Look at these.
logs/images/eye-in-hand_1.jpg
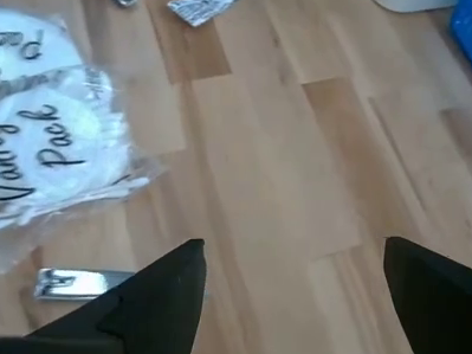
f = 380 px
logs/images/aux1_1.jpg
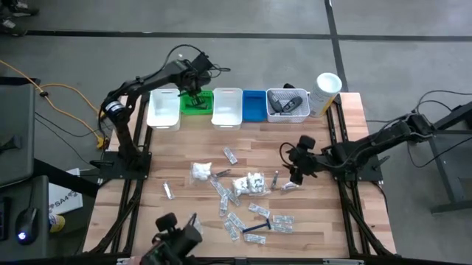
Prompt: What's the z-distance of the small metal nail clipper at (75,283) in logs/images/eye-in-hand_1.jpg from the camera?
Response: 19.1 centimeters

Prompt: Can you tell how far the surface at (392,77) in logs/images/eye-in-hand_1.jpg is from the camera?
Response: 27.7 centimeters

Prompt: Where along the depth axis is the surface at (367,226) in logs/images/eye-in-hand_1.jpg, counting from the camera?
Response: 22.5 centimeters

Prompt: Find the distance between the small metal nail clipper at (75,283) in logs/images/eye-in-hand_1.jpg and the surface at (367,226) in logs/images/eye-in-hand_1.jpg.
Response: 16.2 centimeters

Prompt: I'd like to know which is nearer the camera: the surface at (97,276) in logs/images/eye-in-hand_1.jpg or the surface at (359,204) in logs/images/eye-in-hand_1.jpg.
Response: the surface at (97,276) in logs/images/eye-in-hand_1.jpg

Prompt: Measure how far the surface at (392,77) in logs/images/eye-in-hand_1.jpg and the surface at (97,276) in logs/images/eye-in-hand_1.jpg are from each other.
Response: 23.7 centimeters

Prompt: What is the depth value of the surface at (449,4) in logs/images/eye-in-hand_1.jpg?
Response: 30.7 centimeters

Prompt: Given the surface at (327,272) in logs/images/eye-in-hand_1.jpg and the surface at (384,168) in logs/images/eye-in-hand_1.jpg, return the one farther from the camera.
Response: the surface at (384,168) in logs/images/eye-in-hand_1.jpg

